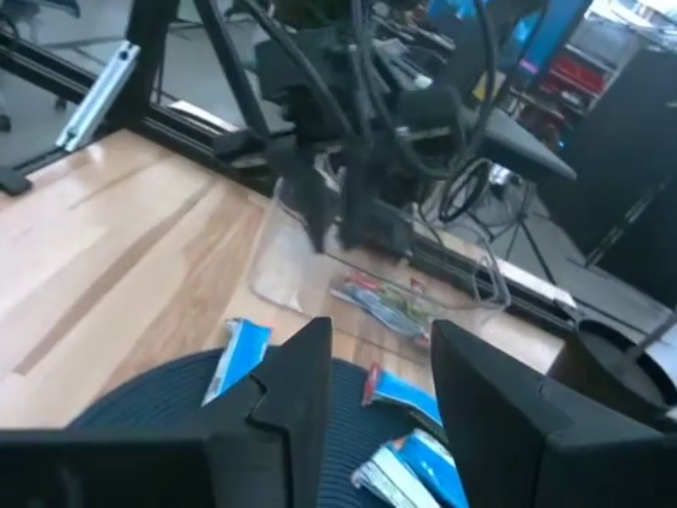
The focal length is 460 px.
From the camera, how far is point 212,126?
692 millimetres

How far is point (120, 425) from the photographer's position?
0.961 feet

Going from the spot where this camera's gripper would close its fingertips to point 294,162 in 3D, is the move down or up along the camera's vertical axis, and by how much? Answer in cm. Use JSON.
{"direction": "up", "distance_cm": 8.4}

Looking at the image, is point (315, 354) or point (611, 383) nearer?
point (315, 354)

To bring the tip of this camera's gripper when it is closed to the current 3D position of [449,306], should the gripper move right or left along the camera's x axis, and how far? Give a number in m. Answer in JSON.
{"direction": "right", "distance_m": 0.098}

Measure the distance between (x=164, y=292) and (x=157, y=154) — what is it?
257 mm

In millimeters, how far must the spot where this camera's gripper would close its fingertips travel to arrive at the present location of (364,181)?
221

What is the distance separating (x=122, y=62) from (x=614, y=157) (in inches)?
158.62

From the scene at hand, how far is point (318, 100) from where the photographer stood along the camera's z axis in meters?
0.300

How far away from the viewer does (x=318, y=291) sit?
48.9 centimetres

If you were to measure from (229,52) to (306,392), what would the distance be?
550 mm

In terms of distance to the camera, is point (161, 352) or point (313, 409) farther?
point (161, 352)

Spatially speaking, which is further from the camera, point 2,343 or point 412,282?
point 412,282

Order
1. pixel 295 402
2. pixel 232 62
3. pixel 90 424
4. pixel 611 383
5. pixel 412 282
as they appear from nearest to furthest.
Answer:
pixel 295 402 → pixel 90 424 → pixel 611 383 → pixel 232 62 → pixel 412 282

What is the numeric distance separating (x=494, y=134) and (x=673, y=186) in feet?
11.097

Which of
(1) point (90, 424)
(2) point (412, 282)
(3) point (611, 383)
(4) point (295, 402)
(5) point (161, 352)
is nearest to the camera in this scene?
(4) point (295, 402)

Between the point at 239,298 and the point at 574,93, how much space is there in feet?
14.367

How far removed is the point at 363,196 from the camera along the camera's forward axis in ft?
1.056

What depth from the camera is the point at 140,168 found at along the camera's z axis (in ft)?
1.796

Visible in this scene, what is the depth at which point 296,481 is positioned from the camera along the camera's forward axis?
0.214 ft

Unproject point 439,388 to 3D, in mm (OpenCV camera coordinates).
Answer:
(22, 29, 99)

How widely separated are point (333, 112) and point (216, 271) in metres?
0.226

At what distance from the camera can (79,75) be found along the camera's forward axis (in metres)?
0.616

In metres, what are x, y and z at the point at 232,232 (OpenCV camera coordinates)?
(-0.122, -0.025, 0.526)

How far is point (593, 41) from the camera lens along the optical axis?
3.787m

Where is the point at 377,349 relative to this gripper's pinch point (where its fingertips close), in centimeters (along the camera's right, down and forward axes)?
(2.9, 7.9, 36.2)

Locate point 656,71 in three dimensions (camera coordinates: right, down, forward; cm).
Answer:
(237.8, -136.5, 339.4)
